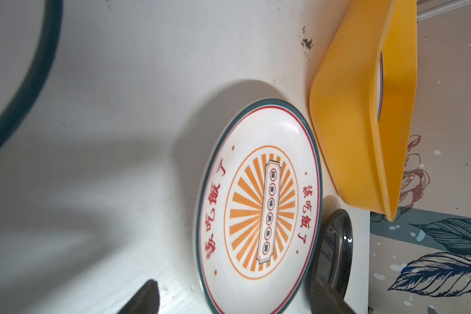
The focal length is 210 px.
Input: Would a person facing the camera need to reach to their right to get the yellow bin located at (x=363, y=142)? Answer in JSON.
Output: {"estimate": "no"}
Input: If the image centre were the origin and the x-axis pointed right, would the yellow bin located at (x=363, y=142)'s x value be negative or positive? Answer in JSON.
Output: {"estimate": "positive"}
